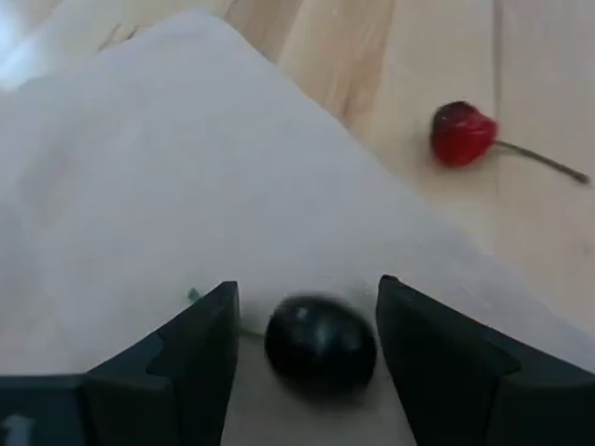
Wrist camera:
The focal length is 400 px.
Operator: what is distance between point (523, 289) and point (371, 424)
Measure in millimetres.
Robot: roughly 57 millimetres
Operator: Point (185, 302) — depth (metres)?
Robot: roughly 0.114 metres
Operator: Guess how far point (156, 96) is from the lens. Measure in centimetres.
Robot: roughly 16.6 centimetres
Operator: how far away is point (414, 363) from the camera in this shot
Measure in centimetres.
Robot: roughly 8.4 centimetres
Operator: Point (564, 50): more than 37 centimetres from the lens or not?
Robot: no
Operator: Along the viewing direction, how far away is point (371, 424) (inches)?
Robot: roughly 3.8 inches
